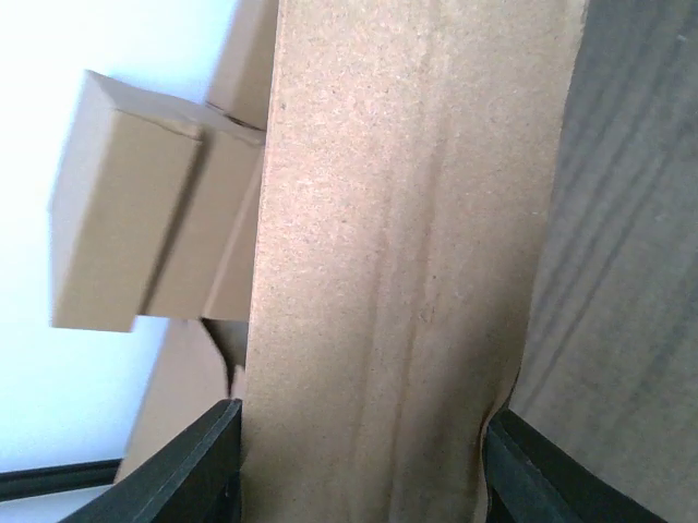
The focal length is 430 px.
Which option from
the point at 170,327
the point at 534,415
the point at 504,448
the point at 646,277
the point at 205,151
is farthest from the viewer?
the point at 170,327

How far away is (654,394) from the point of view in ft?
0.636

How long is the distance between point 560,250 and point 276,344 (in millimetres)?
206

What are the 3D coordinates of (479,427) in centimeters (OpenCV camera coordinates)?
(2.3, 2.9, 7.7)

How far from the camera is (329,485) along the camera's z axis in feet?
0.267

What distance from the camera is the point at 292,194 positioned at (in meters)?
0.076

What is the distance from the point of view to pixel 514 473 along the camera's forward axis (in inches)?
2.39

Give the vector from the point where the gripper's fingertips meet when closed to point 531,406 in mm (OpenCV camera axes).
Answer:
(98, 44, 139)

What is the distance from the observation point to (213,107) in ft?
1.733

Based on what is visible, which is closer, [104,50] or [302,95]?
[302,95]

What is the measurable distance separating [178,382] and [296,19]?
0.599 m

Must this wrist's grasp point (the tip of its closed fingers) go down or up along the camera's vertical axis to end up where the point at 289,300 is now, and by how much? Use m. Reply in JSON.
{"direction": "up", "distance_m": 0.028}

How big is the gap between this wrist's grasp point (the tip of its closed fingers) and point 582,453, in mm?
174

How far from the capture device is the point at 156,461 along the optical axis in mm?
63

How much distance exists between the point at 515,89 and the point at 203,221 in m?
0.348

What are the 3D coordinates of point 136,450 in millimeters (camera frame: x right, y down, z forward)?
(-342, 293, 668)

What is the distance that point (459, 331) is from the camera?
3.05 inches

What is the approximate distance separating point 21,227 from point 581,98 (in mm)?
623

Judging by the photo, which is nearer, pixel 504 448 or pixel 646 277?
pixel 504 448

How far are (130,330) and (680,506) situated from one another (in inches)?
15.32

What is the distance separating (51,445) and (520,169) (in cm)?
83.6

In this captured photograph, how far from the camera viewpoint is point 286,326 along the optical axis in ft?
0.257

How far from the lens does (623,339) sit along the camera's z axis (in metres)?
0.207

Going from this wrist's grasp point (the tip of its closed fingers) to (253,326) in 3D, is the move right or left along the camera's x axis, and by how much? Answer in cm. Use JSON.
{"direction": "left", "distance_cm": 1.9}

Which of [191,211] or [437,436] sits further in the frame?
[191,211]

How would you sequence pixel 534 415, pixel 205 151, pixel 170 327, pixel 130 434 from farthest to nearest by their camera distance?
pixel 130 434 → pixel 170 327 → pixel 205 151 → pixel 534 415

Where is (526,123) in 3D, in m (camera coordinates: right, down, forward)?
(0.030, -0.024, 0.073)
